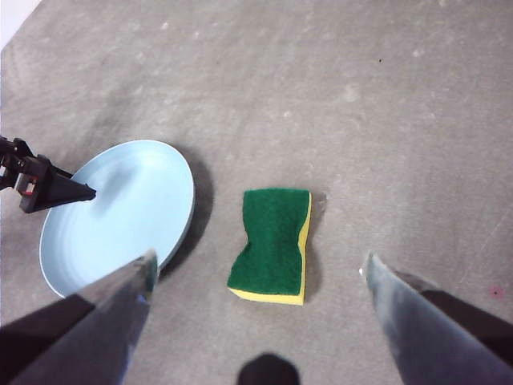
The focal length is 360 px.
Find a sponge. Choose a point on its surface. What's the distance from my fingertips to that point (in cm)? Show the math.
Where the fingertips would meet: at (262, 261), depth ~ 13.4 cm
Sponge: at (272, 243), depth ~ 32.3 cm
Ahead = object depth - fingertip depth = 32.3 - 13.4 = 18.9 cm
Right of the fingertips ~ 0.9 cm
Down from the fingertips ~ 2.1 cm
Total distance = sqrt(ahead**2 + right**2 + down**2) = sqrt(18.9**2 + 0.9**2 + 2.1**2) = 19.0 cm
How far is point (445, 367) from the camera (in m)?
0.087
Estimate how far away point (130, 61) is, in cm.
60.2
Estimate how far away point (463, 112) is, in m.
0.357
